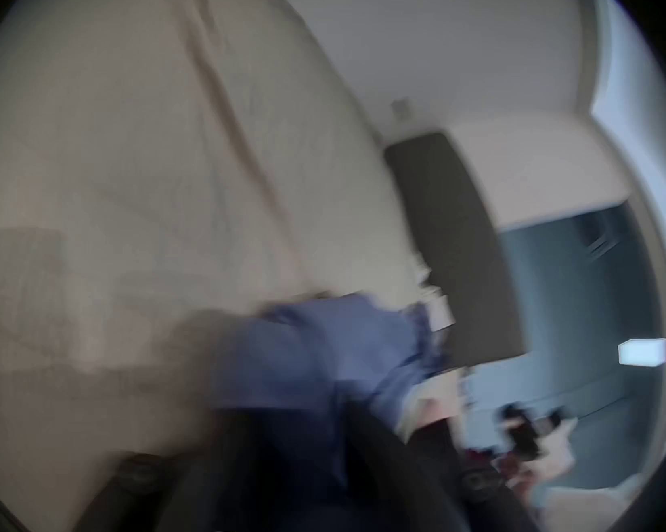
Question: What distance separates point (446, 342) from the camera?
Answer: 98.4 centimetres

Question: Point (464, 241) and point (457, 127): which of them is farther from the lens?
Answer: point (457, 127)

Question: Depth of point (484, 285) from the viewer?
Answer: 96.6 centimetres

Question: For this image, determine the depth of point (466, 109).
Answer: 118.2 centimetres

Question: ok so point (456, 111) and point (450, 318), which one is further away from the camera in this shot
Answer: point (456, 111)

